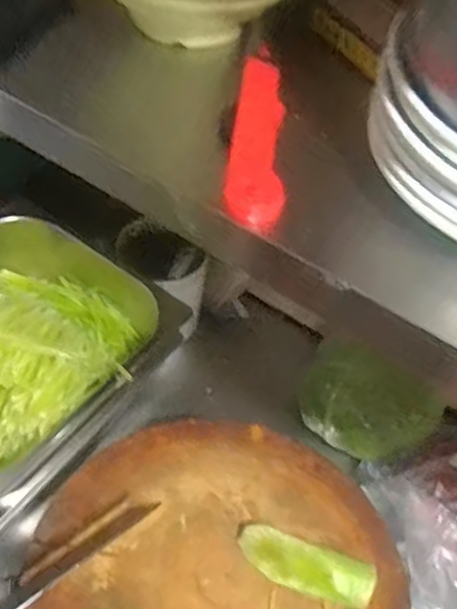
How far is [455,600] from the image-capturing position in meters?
0.542

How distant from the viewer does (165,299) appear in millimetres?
650

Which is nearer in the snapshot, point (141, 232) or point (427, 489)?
point (427, 489)

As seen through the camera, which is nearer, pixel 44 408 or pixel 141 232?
pixel 44 408

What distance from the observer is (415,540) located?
0.604m

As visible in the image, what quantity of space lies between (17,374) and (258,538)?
0.290m

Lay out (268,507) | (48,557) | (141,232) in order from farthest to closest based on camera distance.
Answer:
(141,232)
(268,507)
(48,557)

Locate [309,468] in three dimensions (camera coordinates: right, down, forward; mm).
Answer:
(89, 183, 641)

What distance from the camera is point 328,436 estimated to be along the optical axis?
70.7 cm

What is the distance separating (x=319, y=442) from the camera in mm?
741

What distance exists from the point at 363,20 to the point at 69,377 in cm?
40.5

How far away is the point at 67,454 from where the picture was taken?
1.964ft

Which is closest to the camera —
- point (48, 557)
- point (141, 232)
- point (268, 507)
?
point (48, 557)

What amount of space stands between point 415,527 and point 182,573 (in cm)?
25.0

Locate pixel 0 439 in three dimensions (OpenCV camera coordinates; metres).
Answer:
(-0.227, 0.135, 0.563)

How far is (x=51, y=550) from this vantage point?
0.540 metres

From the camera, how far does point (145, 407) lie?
785mm

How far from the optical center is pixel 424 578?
0.552 metres

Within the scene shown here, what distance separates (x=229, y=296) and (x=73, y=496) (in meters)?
0.369

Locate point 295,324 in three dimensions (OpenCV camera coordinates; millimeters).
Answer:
(88, 34, 827)

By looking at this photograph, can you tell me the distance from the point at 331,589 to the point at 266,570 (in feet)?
0.216

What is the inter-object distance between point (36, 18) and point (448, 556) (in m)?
0.610
